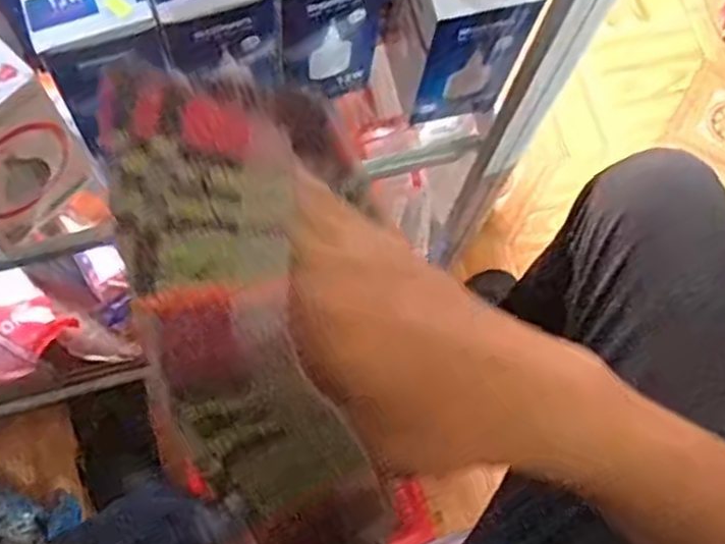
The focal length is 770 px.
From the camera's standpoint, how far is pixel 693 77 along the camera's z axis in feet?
4.25

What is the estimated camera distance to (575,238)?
652 millimetres

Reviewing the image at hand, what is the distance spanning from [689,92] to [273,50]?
2.958 ft

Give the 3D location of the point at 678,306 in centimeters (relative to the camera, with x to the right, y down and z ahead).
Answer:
(23.9, 2.9, 60.6)

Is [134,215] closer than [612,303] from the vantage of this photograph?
Yes

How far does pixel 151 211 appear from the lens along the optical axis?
9.66 inches

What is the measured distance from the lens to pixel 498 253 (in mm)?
1178

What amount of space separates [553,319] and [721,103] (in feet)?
2.67

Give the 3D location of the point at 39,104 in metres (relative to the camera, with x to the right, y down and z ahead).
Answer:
(-0.232, -0.118, 0.547)

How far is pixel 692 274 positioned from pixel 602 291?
0.07 meters

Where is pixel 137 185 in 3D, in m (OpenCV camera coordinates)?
(-0.074, -0.027, 0.250)

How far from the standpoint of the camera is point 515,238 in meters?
1.18

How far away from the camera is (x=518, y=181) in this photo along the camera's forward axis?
1195mm

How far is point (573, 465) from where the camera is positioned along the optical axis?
11.83 inches

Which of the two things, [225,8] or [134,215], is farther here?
[225,8]

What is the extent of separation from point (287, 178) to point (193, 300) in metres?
0.07

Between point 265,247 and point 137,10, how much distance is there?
0.37m

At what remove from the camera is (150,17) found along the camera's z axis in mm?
545

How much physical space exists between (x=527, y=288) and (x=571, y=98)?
0.65 meters

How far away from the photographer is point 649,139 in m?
1.25
